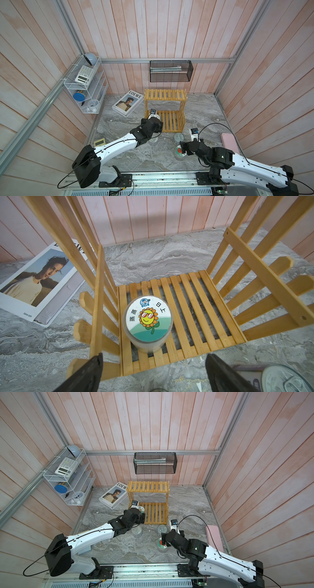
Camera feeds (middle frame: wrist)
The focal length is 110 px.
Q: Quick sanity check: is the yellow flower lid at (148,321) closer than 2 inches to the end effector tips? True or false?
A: false
